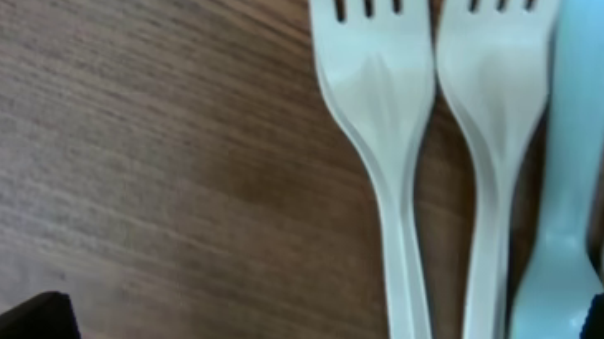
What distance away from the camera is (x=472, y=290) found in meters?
0.141

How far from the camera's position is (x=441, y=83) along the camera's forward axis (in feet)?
0.409

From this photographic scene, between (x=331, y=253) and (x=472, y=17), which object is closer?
(x=472, y=17)

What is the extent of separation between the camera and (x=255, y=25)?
0.123 meters

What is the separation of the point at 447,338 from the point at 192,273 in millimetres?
71

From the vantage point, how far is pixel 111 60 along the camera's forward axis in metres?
0.127

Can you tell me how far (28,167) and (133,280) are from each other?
0.038 meters

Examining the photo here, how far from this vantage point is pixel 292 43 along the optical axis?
4.88 inches

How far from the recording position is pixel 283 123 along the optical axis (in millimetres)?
130

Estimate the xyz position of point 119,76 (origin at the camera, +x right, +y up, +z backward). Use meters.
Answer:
(-0.043, 0.022, -0.128)

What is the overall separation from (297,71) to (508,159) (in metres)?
0.056

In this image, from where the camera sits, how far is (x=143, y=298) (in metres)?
0.147

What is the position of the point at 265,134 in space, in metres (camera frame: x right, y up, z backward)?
(-0.009, 0.009, -0.131)

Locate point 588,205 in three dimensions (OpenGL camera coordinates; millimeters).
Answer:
(72, -9, -131)

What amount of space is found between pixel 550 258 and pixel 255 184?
0.077m

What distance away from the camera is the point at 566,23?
0.116 metres

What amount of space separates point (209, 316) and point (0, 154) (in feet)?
0.218

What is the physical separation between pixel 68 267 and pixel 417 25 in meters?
0.107

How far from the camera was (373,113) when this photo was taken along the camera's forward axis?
125 mm
